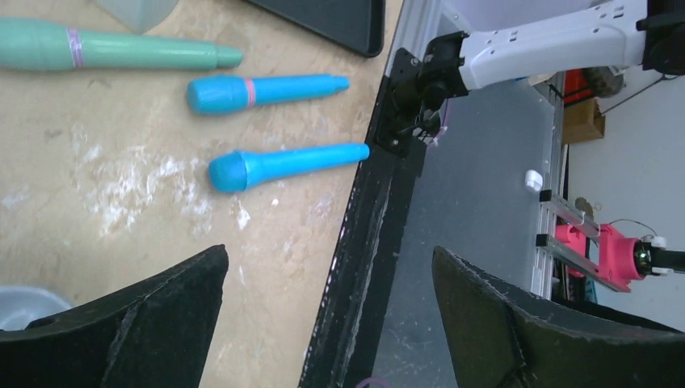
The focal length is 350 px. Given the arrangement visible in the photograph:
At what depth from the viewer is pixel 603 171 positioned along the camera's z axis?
2.307 metres

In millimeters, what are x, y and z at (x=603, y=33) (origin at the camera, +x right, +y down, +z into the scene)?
(266, -170, 357)

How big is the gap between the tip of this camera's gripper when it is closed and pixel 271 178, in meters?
0.301

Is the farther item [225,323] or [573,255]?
[573,255]

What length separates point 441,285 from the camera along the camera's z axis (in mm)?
134

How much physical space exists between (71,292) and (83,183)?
0.349 feet

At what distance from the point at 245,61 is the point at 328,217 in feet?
0.785

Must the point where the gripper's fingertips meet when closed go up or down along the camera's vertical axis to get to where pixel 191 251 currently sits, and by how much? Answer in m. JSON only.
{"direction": "down", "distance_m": 0.038}

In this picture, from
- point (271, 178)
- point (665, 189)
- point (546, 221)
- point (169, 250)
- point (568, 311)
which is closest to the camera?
point (568, 311)

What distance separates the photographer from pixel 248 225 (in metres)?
0.435

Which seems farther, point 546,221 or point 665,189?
point 665,189

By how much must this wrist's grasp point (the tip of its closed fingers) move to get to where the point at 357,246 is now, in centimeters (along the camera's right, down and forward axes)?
(2.2, 5.0, 37.2)

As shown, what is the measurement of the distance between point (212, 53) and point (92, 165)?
17.8 centimetres

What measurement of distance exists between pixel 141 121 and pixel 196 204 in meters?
0.109

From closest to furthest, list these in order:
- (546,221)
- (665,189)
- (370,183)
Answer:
(370,183)
(546,221)
(665,189)

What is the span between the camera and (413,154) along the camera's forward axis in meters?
0.607

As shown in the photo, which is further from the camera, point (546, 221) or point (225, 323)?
point (546, 221)

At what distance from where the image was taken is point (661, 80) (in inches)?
87.92

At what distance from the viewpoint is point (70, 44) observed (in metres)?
0.322

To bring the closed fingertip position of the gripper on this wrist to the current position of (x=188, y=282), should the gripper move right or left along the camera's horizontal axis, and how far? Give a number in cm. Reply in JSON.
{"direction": "left", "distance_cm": 4.3}

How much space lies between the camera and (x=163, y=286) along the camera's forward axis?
9.7 cm

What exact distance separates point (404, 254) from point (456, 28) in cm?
50.4

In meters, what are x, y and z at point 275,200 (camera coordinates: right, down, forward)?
(-0.095, 0.005, 0.460)

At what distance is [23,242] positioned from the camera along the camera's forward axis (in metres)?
0.315

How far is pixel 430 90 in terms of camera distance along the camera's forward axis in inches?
19.63

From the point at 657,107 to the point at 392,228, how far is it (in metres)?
2.590

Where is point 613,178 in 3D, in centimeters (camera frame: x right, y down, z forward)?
(174.0, -12.3, 224.9)
